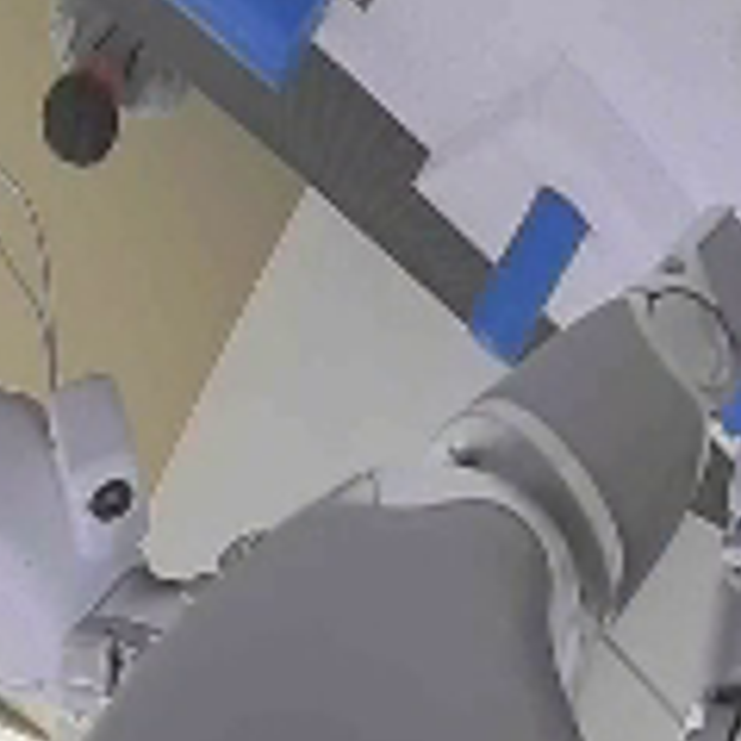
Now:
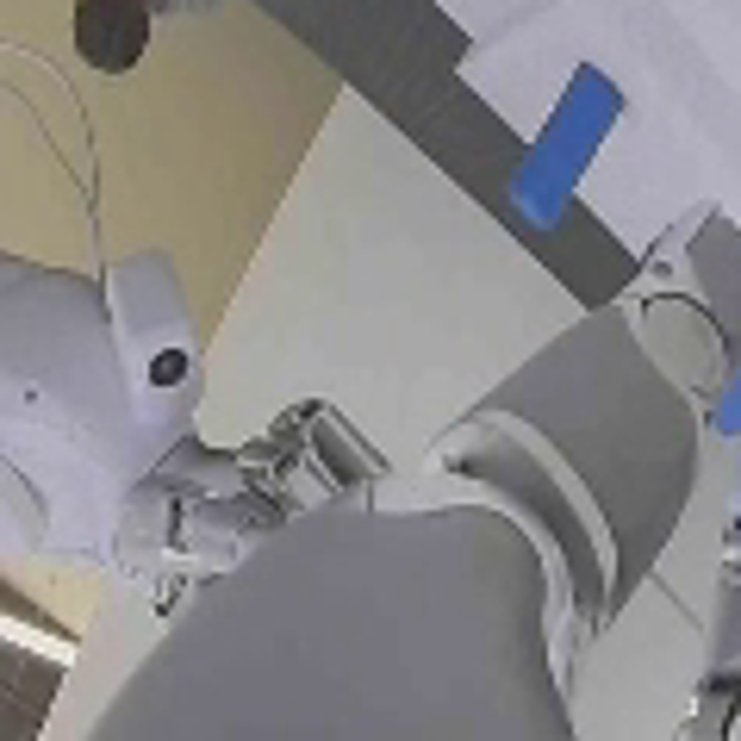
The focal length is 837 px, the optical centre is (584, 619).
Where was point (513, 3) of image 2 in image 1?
[470, 120]
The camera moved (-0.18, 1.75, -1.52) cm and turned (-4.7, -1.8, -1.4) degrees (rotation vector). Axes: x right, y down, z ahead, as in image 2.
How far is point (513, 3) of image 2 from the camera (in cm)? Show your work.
Match in image 1: (470, 120)
Lens distortion: too large to triangulate
Depth by eye ≈ 24.1 cm
